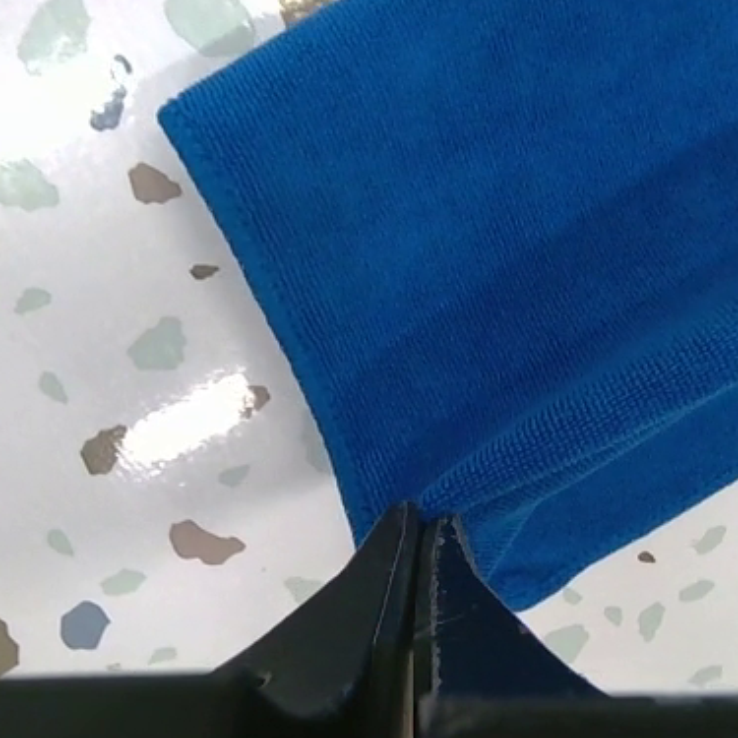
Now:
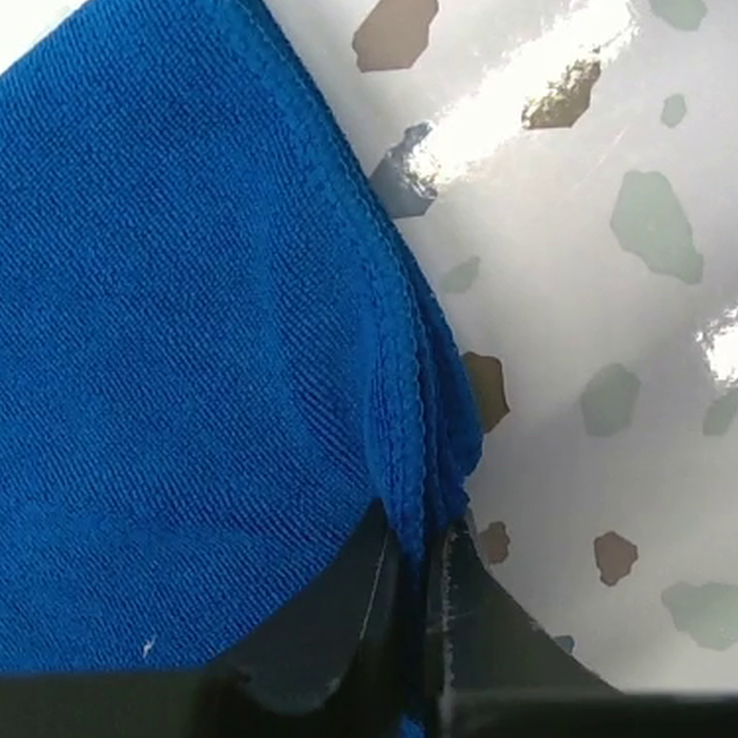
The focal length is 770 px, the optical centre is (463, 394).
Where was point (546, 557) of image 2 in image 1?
out of view
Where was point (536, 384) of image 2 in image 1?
out of view
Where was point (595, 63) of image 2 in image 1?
out of view
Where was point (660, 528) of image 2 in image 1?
out of view
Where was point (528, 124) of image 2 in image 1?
out of view
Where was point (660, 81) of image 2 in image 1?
out of view
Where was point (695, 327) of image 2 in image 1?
out of view
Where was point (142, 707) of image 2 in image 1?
on the gripper
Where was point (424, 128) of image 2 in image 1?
out of view
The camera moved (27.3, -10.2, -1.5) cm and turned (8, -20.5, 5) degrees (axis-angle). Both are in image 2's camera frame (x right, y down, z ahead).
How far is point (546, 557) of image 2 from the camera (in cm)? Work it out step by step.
Match in image 1: out of view, so can't triangulate
Depth by eye ~ 15.3 cm
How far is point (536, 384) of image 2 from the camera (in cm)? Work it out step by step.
Match in image 1: out of view, so can't triangulate
Depth by eye ~ 14.5 cm
